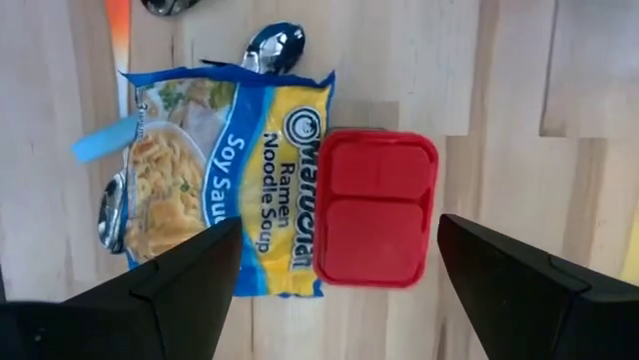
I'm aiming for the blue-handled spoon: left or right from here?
left
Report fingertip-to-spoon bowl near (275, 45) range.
roughly 13.3 cm
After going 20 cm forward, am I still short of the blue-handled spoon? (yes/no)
no
